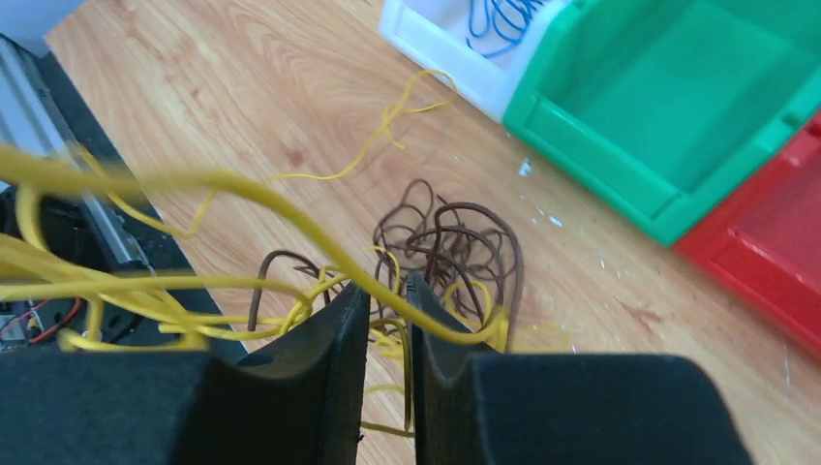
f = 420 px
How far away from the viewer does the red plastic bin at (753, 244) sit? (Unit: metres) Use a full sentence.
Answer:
The estimated depth of the red plastic bin at (753, 244) from the camera is 0.198 m.
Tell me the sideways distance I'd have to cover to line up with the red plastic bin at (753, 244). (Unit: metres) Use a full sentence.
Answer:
The side offset from the fingertips to the red plastic bin at (753, 244) works out to 0.172 m right.
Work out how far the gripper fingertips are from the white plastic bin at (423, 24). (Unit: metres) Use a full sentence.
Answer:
The Euclidean distance from the gripper fingertips to the white plastic bin at (423, 24) is 0.208 m.
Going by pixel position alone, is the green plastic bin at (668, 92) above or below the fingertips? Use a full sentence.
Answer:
In the picture, the green plastic bin at (668, 92) is above the fingertips.
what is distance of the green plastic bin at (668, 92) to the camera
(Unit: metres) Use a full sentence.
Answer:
Measured from the camera, the green plastic bin at (668, 92) is 0.275 m away.
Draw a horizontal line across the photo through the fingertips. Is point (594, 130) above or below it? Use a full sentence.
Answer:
In the photo, point (594, 130) is above the fingertips.
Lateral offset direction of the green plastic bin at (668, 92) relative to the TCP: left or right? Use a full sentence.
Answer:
From the hand's current position, the green plastic bin at (668, 92) is to the right.
